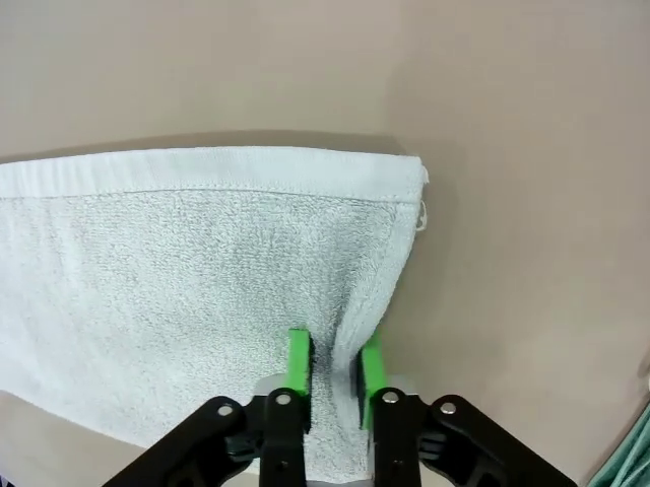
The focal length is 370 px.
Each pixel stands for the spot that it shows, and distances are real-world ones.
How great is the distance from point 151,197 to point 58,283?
3.34 inches

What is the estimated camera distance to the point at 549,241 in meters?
0.130

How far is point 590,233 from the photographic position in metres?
0.127

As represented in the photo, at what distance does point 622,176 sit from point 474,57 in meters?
0.080

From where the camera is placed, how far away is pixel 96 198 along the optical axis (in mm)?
139

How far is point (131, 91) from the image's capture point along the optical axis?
0.127 metres

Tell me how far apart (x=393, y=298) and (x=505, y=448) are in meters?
0.080

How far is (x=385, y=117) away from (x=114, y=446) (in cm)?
28.0

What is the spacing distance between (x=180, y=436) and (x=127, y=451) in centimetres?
20.2

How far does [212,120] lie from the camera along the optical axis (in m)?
0.129

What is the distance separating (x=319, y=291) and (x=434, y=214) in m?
0.051

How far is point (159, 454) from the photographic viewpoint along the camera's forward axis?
0.072 m

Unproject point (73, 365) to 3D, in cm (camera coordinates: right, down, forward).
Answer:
(-15.4, 7.0, 18.0)

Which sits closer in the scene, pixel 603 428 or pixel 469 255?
pixel 469 255

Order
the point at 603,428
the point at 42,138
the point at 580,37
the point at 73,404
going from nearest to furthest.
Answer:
the point at 580,37
the point at 42,138
the point at 603,428
the point at 73,404

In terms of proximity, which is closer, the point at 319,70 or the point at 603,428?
the point at 319,70

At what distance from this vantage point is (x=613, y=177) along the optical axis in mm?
117

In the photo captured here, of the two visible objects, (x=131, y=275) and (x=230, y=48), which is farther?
(x=131, y=275)

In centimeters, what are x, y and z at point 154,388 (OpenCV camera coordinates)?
(-8.9, 7.2, 16.8)

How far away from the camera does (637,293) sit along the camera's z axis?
0.133 metres

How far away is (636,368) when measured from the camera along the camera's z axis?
14.7 cm

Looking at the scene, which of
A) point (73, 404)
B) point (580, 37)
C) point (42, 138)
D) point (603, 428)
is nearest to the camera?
point (580, 37)

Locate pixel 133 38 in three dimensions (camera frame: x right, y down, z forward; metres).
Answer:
(-0.079, -0.087, 0.119)
